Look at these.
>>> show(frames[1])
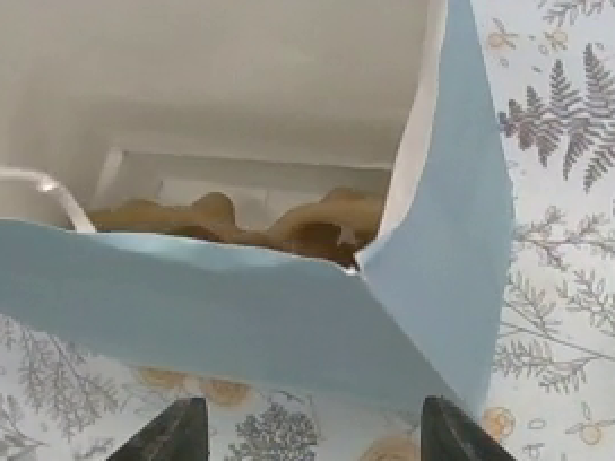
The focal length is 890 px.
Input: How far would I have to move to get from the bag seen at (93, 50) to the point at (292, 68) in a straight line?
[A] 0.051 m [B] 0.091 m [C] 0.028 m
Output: [B]
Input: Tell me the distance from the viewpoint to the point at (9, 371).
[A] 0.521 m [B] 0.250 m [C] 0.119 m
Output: [A]
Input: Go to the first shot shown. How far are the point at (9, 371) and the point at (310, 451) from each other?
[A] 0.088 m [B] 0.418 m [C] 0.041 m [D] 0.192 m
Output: [D]
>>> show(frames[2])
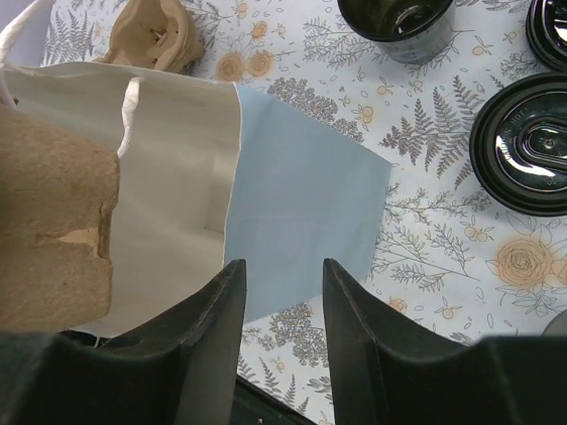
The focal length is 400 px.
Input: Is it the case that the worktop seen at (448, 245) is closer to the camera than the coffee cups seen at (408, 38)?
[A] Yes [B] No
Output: [B]
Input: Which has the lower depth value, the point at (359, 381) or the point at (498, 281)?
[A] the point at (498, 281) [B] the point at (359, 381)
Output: [B]
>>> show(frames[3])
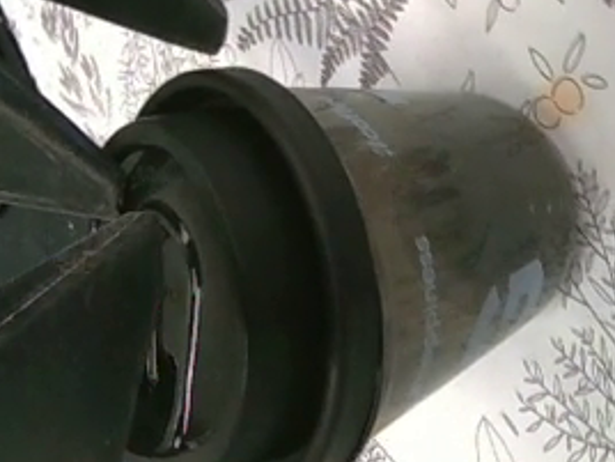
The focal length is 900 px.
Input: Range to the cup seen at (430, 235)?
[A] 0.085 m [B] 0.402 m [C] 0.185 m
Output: [C]
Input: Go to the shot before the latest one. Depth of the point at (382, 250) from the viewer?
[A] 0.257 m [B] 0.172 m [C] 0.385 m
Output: [C]
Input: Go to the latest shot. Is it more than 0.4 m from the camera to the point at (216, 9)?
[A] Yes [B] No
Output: [B]
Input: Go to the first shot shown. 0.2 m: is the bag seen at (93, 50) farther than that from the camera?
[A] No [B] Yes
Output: [B]
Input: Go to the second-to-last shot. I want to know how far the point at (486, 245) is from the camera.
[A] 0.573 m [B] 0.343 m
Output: [B]
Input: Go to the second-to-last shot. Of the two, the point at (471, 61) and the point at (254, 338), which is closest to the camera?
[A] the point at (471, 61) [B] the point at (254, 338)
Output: [A]
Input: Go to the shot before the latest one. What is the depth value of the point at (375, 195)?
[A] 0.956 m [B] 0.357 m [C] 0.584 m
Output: [B]
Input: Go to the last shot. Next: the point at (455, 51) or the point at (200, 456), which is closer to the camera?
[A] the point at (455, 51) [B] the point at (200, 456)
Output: [B]
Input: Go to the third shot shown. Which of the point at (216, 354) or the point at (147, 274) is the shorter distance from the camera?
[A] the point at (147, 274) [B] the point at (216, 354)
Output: [A]
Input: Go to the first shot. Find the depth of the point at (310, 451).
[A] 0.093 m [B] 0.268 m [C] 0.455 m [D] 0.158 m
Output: [C]
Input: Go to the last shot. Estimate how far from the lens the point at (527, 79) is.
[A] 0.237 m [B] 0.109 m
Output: [A]
